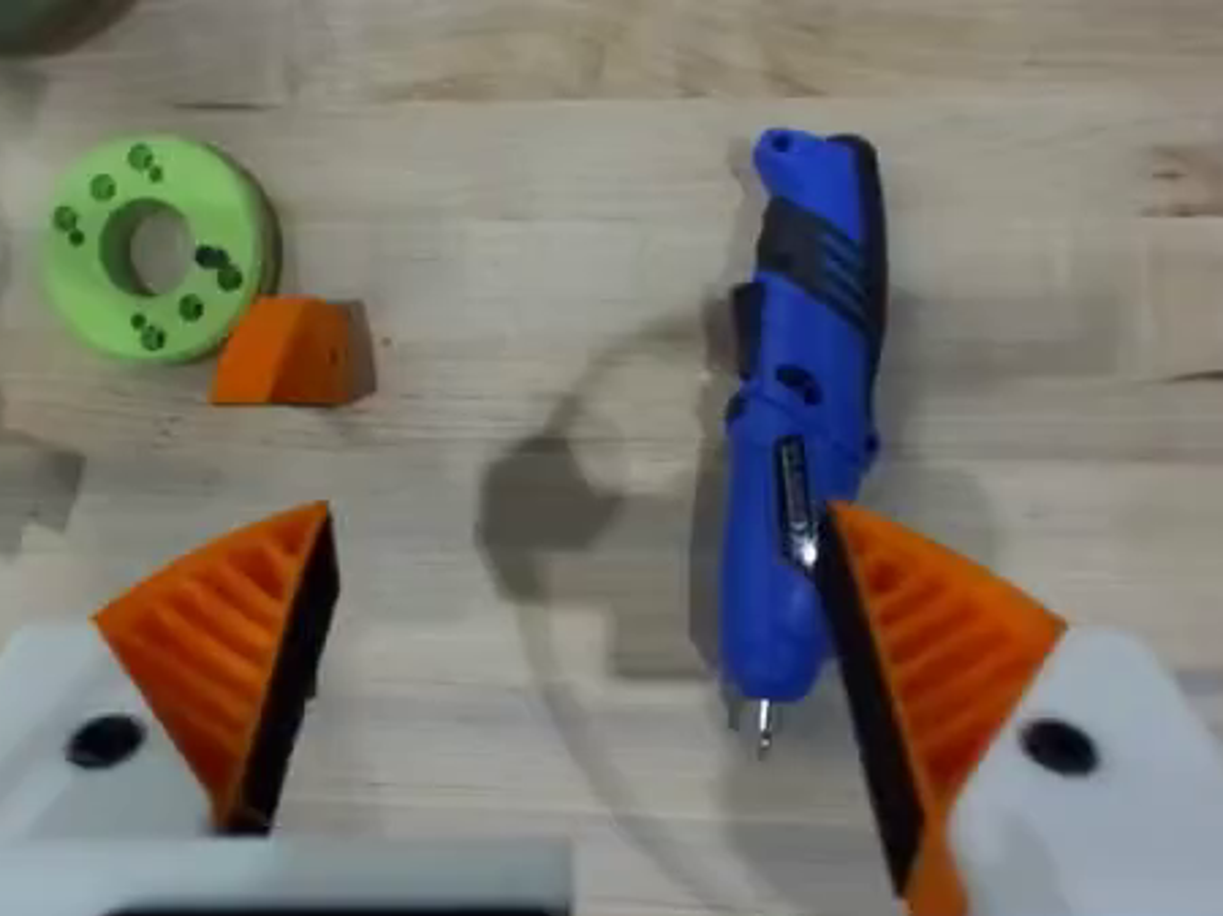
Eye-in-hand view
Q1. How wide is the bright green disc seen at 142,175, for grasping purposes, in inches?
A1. 3.5 inches.

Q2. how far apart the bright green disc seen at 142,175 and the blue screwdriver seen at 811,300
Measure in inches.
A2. 10.0 inches.

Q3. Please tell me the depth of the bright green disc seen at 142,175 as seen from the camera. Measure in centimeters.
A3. 38.0 centimeters.

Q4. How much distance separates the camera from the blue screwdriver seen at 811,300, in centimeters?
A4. 34.5 centimeters.

